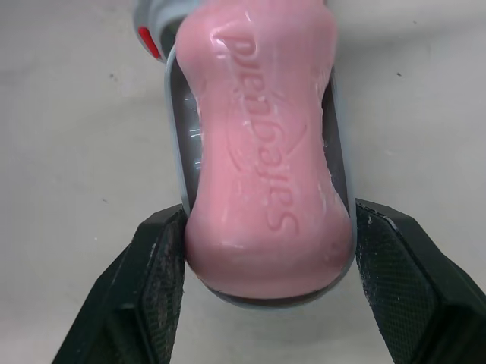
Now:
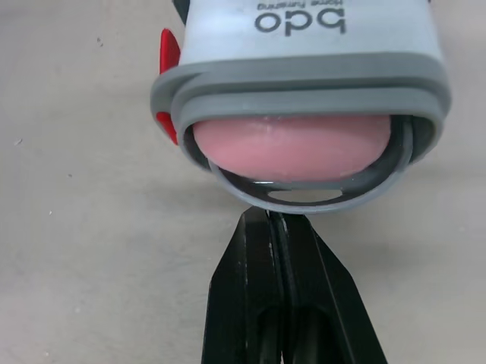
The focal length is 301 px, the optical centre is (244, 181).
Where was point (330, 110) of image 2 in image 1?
moved
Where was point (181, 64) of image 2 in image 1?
moved
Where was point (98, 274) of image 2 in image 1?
hidden
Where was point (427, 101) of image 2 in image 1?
moved
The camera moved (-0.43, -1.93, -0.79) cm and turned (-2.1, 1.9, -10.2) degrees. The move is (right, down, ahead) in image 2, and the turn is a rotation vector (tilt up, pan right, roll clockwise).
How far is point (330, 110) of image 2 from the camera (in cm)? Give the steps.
Same point in image 1: it moved, so can't triangulate
Depth by eye ≈ 6.0 cm
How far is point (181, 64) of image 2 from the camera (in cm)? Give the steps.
Same point in image 1: it moved, so can't triangulate
Depth by eye ≈ 6.7 cm
